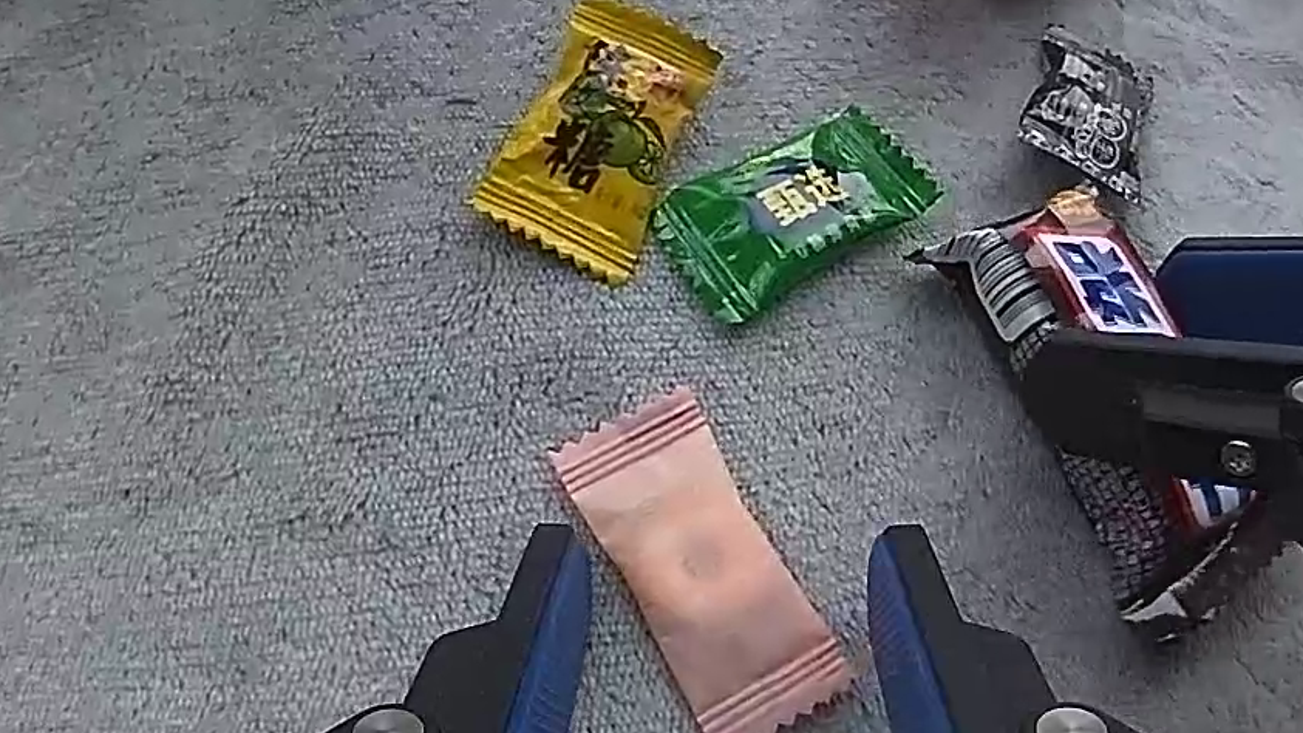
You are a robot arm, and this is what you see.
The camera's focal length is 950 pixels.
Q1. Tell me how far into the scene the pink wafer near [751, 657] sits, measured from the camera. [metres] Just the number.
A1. 0.121

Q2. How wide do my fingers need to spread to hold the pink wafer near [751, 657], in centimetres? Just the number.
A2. 2.0

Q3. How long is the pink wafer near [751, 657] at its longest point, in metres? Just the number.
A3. 0.048

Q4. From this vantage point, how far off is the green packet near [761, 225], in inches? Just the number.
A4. 5.9

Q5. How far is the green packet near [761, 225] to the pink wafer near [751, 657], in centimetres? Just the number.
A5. 6.6

